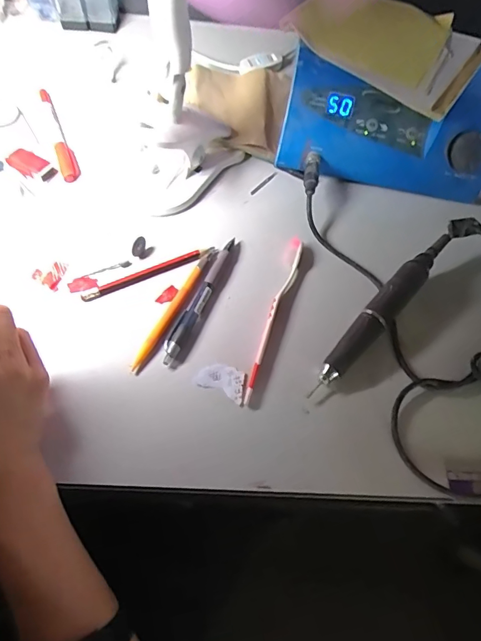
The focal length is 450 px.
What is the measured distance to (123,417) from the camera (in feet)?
1.198

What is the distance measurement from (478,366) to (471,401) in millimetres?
33

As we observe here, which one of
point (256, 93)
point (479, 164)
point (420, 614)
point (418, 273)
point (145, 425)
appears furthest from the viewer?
point (420, 614)

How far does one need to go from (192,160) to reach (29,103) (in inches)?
8.54

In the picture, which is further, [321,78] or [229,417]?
[321,78]

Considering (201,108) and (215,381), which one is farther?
(201,108)

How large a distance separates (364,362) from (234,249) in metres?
0.162

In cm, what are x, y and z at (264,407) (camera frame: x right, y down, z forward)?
(2.0, 7.3, 37.1)

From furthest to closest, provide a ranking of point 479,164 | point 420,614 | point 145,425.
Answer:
point 420,614, point 479,164, point 145,425

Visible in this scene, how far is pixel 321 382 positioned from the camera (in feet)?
1.235

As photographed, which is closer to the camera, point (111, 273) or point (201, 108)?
point (111, 273)

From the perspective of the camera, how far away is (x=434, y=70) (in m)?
0.445

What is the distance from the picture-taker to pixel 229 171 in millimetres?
477

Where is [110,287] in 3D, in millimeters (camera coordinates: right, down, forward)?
(-118, -30, 405)

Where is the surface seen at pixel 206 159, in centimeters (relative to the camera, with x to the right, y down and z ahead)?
(-3.6, -16.8, 46.5)

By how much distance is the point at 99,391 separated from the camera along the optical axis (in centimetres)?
37.1

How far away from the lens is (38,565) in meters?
0.293

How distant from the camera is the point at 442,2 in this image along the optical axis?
0.452 m

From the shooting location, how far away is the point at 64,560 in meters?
0.302

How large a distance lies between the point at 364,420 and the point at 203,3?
42.2 cm

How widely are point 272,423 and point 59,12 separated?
55.5cm

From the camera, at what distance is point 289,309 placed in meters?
0.410

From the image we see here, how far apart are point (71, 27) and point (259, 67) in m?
0.247
